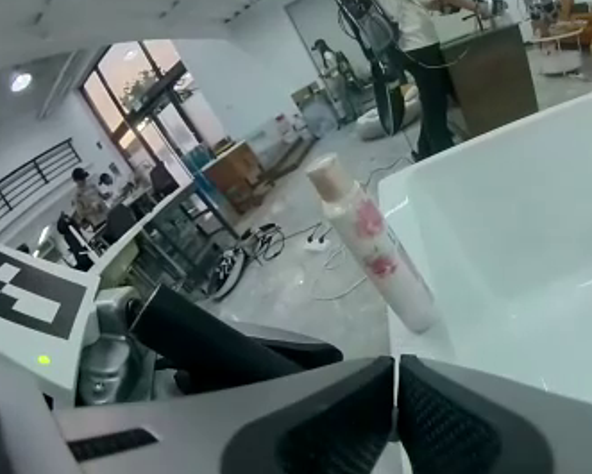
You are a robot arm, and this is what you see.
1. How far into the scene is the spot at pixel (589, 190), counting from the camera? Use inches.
I'd say 16.2 inches.
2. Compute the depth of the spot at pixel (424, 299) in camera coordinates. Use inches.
Maybe 10.5 inches.
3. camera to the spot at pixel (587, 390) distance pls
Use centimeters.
31.7 centimeters from the camera.
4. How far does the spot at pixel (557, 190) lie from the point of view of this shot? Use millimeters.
That's 458 millimeters.
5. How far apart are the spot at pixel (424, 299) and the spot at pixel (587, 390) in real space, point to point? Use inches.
Best guess: 21.8 inches.
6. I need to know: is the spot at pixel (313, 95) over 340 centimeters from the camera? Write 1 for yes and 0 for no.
1
